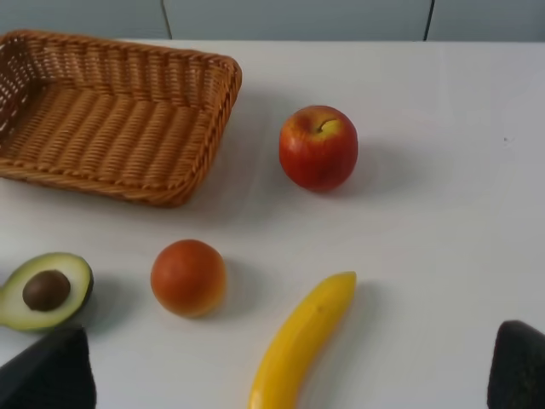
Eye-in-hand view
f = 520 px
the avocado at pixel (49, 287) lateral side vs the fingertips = left
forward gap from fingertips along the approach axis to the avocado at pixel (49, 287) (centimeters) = 28.8
